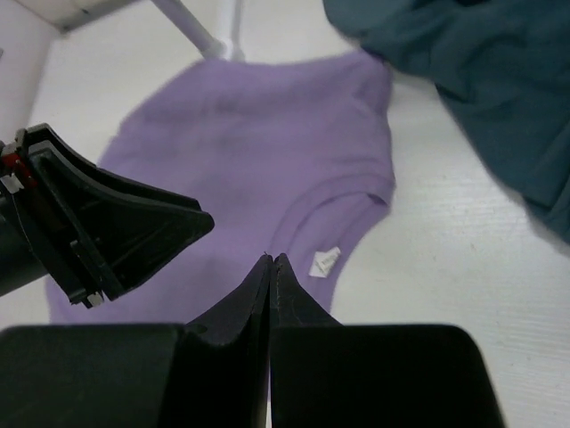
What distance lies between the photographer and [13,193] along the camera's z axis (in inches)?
6.90

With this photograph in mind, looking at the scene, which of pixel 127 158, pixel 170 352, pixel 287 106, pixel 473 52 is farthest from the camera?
pixel 127 158

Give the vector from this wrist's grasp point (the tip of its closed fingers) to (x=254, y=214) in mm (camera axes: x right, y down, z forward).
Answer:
(-31, -22, 243)

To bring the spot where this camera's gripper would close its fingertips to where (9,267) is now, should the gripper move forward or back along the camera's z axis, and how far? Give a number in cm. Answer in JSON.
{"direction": "forward", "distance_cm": 4.1}

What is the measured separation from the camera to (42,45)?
0.762 m

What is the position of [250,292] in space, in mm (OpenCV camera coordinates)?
(-10, 22, 102)

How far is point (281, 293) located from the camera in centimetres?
10.0

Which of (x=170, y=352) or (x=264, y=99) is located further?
(x=264, y=99)

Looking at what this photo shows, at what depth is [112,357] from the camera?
0.032 metres

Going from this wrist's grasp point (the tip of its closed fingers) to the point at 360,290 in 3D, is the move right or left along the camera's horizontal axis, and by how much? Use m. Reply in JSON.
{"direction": "right", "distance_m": 0.073}

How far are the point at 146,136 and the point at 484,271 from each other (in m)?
0.418

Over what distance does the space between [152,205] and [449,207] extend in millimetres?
242

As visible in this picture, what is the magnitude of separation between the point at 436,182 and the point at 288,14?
0.982ft

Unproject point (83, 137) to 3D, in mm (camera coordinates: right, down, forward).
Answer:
(-352, -136, 602)

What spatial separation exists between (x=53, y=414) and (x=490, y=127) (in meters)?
0.337

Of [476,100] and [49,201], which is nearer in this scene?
[49,201]

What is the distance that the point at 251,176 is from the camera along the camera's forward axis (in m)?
0.400

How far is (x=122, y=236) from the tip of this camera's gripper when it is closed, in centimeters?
12.0

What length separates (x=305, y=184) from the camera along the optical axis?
1.236 ft

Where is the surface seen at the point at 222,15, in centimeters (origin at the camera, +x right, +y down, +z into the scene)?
(-8.9, -27.8, 48.2)

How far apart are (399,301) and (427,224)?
0.073 meters

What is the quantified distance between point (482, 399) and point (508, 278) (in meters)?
0.292

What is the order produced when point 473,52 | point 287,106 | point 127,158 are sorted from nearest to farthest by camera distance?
point 473,52 → point 287,106 → point 127,158

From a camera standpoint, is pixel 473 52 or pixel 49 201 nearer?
pixel 49 201

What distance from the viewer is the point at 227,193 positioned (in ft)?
1.335

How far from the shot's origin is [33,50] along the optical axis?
2.457 feet

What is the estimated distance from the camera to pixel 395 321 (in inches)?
11.93
